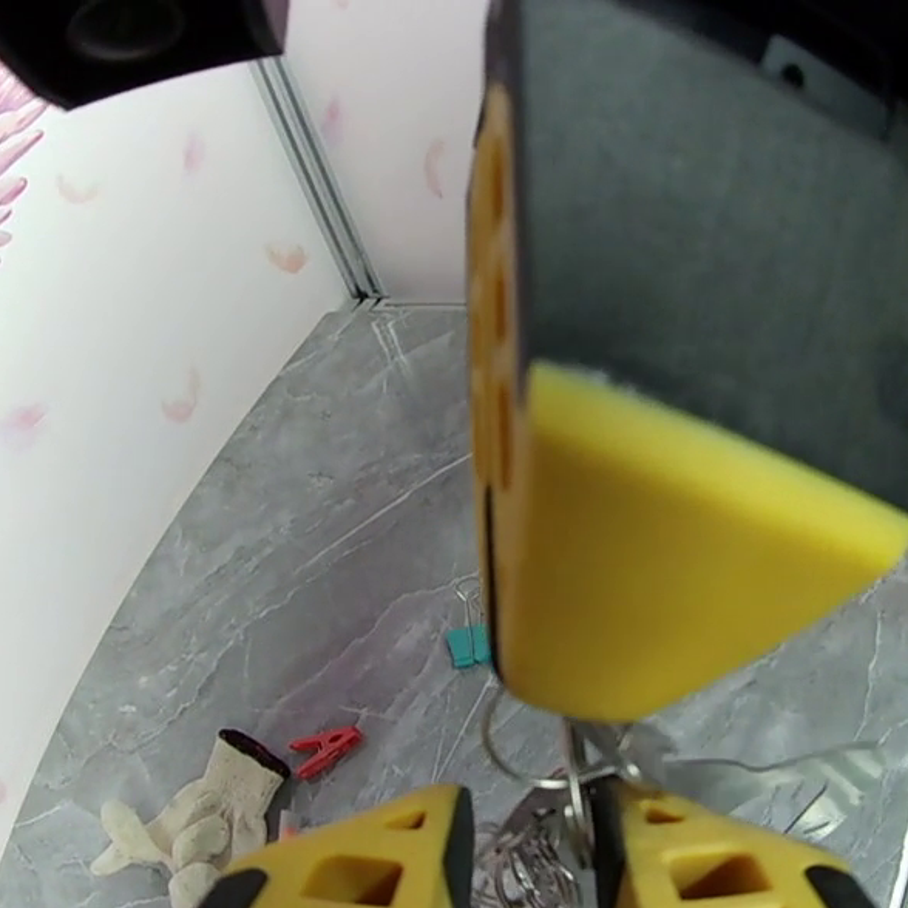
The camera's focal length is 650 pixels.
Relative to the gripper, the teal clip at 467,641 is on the left.
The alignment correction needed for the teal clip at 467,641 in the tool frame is 5.1 cm to the left and 21.1 cm down.
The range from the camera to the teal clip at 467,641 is 43.4 cm.
